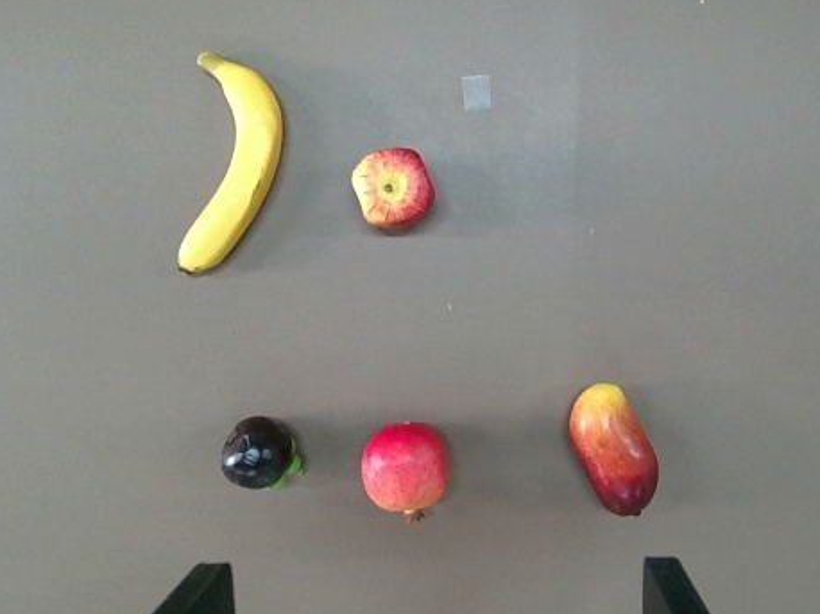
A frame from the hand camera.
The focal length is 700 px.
With y growing downward, would a filter keeping objects whose y is smaller than the y of the red fruit at (611,441) keep the banana?
a: yes
b: no
Answer: a
Want the banana closer to the image centre? Push it from which side, left or right?
a: right
b: left
Answer: b
If you read the image row by row starting at the bottom edge, which of the red fruit at (611,441) or the apple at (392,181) comes up first?
a: the red fruit
b: the apple
Answer: a
